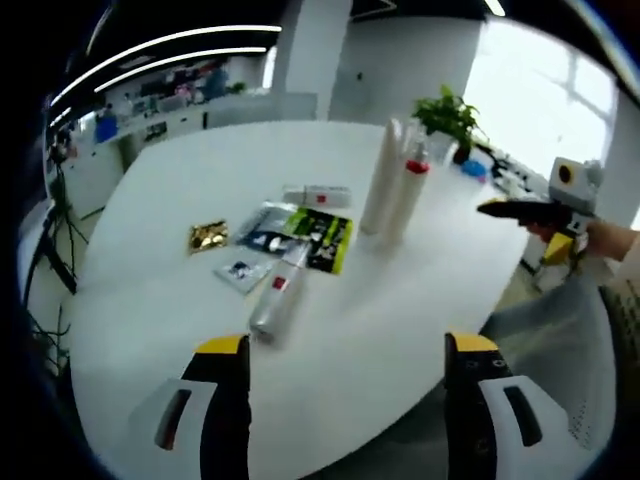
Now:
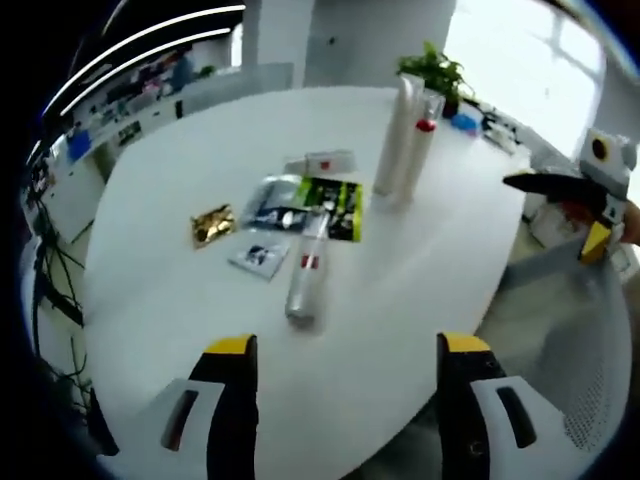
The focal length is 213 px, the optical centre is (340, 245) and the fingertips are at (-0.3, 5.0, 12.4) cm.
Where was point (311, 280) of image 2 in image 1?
[281, 301]
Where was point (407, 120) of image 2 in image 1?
[395, 160]
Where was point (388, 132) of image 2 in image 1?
[375, 171]
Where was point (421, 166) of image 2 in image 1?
[412, 209]
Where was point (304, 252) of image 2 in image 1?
[278, 275]
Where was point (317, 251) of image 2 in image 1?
[293, 276]
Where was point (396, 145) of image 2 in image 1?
[384, 185]
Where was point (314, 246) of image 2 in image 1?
[292, 272]
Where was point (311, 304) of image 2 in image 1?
[276, 322]
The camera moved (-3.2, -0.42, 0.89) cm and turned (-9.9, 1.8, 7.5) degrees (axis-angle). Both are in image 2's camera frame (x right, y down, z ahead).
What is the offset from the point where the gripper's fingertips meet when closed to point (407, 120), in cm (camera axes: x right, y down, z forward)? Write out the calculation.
In image 1: (395, 160)
Lens distortion: too large to triangulate
Depth by eye ≈ 18.9 cm
Right of the camera ≈ 7.1 cm
Down from the camera ≈ -13.3 cm
Offset = (right, down, depth) − fingertips = (7.1, -13.3, 18.9) − (-0.3, 5.0, 12.4) = (7.4, -18.3, 6.5) cm
Between the fingers? no
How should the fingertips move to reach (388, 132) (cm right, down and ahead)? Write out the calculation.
In image 1: (375, 171)
Lens distortion: too large to triangulate
Depth by eye ≈ 20.3 cm
Right of the camera ≈ 5.2 cm
Down from the camera ≈ -12.3 cm
Offset = (right, down, depth) − fingertips = (5.2, -12.3, 20.3) − (-0.3, 5.0, 12.4) = (5.5, -17.3, 7.9) cm
Between the fingers? no
